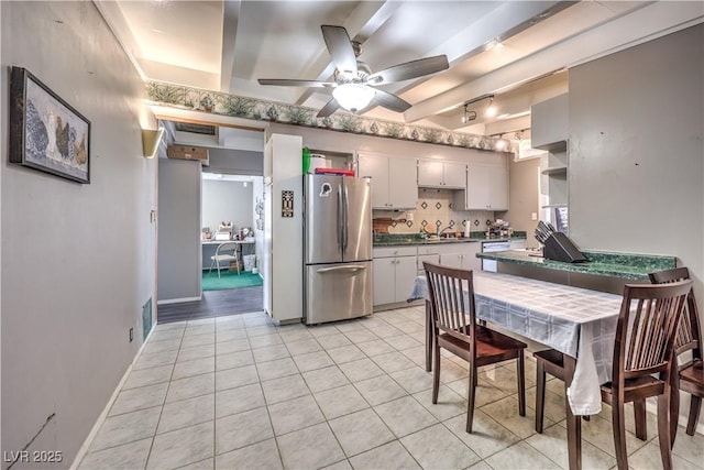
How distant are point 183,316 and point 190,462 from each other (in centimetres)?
284

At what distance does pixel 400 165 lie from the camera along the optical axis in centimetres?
468

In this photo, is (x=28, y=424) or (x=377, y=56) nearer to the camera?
(x=28, y=424)

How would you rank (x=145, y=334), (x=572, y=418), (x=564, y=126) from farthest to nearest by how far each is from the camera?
1. (x=145, y=334)
2. (x=564, y=126)
3. (x=572, y=418)

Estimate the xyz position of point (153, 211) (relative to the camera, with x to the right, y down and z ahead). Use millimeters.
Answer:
(-2303, -268, 3543)

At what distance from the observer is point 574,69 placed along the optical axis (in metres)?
2.58

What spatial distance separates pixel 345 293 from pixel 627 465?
2732 millimetres

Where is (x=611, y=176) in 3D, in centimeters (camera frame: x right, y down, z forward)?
(199, -45, 235)

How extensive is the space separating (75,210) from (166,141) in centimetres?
350

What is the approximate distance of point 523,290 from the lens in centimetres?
204

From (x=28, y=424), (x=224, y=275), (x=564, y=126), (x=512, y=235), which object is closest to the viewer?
(x=28, y=424)

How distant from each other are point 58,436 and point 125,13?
287cm

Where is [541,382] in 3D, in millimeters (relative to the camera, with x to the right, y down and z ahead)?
(1088, 845, 1751)

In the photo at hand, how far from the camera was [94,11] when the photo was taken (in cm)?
187

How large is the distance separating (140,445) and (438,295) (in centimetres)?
196

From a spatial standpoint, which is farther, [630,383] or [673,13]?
[673,13]

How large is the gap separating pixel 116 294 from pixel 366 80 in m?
2.44

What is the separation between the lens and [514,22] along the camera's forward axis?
7.39 ft

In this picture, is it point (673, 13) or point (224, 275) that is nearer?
point (673, 13)

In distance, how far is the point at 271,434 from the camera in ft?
5.98

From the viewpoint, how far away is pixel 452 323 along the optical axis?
194 cm

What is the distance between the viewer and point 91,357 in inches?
69.3

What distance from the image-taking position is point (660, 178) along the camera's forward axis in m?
2.09
